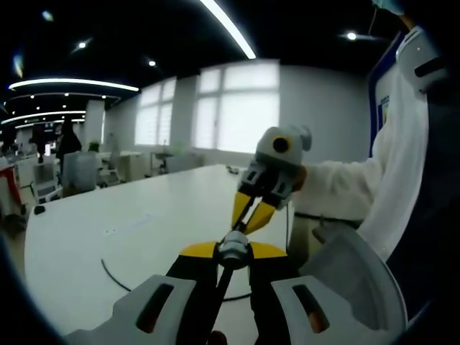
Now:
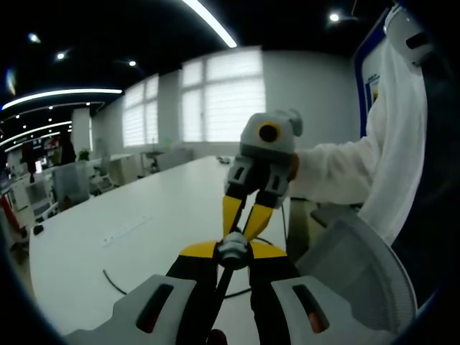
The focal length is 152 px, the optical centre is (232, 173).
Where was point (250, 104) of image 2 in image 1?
[264, 117]
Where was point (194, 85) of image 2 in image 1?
[211, 92]
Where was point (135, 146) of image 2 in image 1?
[146, 146]
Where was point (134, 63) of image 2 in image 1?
[154, 63]
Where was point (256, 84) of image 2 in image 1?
[272, 97]
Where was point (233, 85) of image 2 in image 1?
[249, 96]
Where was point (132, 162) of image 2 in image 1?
[141, 161]
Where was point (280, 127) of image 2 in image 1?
[291, 141]
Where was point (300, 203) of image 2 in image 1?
[303, 220]
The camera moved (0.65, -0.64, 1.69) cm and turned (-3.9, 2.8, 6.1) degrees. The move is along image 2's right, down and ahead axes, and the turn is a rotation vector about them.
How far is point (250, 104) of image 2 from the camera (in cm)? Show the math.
Match in image 1: (264, 117)
Lens distortion: too large to triangulate
Estimated depth ≈ 228.8 cm
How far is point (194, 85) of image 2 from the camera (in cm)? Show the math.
Match in image 1: (211, 92)
Lens distortion: too large to triangulate
Estimated depth ≈ 247.7 cm
